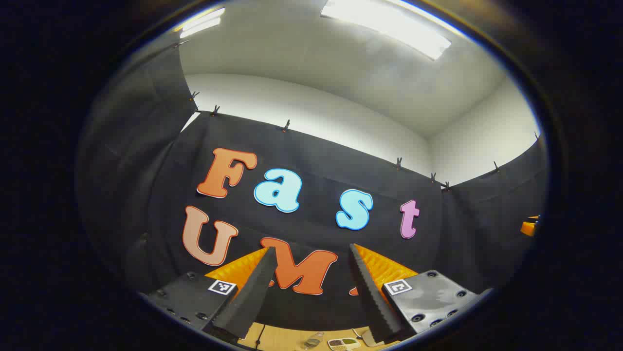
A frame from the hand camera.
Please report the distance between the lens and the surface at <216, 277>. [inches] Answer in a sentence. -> Relative to the camera, the surface at <216, 277> sits at a depth of 2.5 in.
